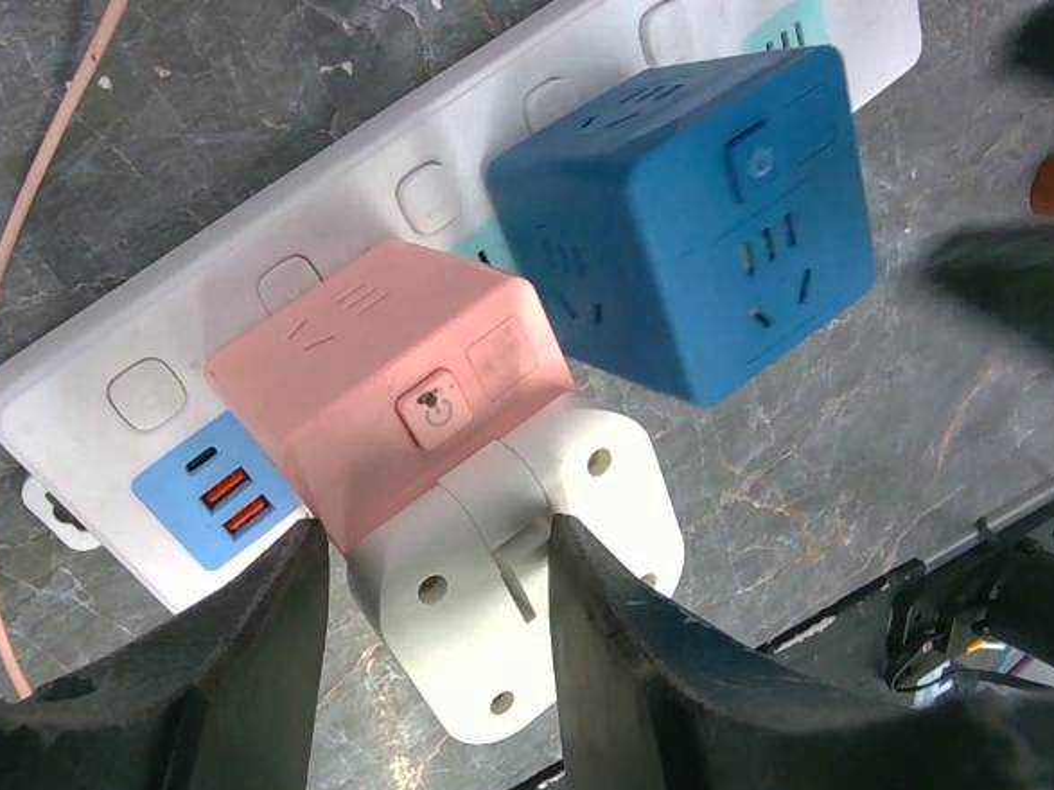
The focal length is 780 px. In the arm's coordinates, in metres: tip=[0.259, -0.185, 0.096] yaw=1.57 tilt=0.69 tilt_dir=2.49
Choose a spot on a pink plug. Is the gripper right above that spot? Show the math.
Pink plug: at (401, 363)
Spot straight below the gripper: (433, 530)
Gap right in the image: about -0.004 m
Gap up in the image: about 0.033 m
Image right, in the arm's axes = (cos(yaw), sin(yaw)) = (cos(1.57), sin(1.57)) = (0.001, 1.000)
Image up, in the arm's axes = (-sin(yaw), cos(yaw)) = (-1.000, 0.001)
Move = gap right * image right + gap up * image up = -0.004 * (0.001, 1.000) + 0.033 * (-1.000, 0.001) = (-0.033, -0.004) m
Goal = tip + move = (0.259, -0.185) + (-0.033, -0.004) = (0.226, -0.189) m
Length of the move = sqrt((-0.033)^2 + (-0.004)^2) = 0.033 m
Lined up (within 0.02 m)? 0.033 >= 0.02, so no
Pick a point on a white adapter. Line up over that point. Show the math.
White adapter: at (449, 566)
Spot straight below the gripper: (433, 530)
Gap right in the image: about -0.002 m
Gap up in the image: about -0.001 m
Image right, in the arm's axes = (cos(yaw), sin(yaw)) = (cos(1.57), sin(1.57)) = (0.001, 1.000)
Image up, in the arm's axes = (-sin(yaw), cos(yaw)) = (-1.000, 0.001)
Move = gap right * image right + gap up * image up = -0.002 * (0.001, 1.000) + (-0.001) * (-1.000, 0.001) = (0.001, -0.002) m
Goal = tip + move = (0.259, -0.185) + (0.001, -0.002) = (0.260, -0.187) m
Length of the move = sqrt(0.001^2 + (-0.002)^2) = 0.002 m
Lined up already (within 0.02 m)? 0.002 < 0.02, so yes
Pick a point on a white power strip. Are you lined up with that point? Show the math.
White power strip: at (99, 399)
Spot straight below the gripper: (433, 530)
Gap right in the image: about -0.053 m
Gap up in the image: about 0.017 m
Image right, in the arm's axes = (cos(yaw), sin(yaw)) = (cos(1.57), sin(1.57)) = (0.001, 1.000)
Image up, in the arm's axes = (-sin(yaw), cos(yaw)) = (-1.000, 0.001)
Move = gap right * image right + gap up * image up = -0.053 * (0.001, 1.000) + 0.017 * (-1.000, 0.001) = (-0.017, -0.053) m
Goal = tip + move = (0.259, -0.185) + (-0.017, -0.053) = (0.242, -0.238) m
Length of the move = sqrt((-0.017)^2 + (-0.053)^2) = 0.056 m
Lined up (within 0.02 m)? 0.056 >= 0.02, so no
